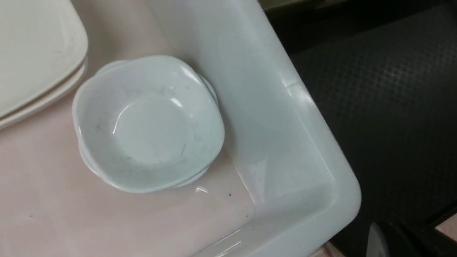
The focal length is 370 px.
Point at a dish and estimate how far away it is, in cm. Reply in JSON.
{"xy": [147, 124], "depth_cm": 37.4}
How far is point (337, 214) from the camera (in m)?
0.266
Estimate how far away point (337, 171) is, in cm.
27.8
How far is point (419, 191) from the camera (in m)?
0.467
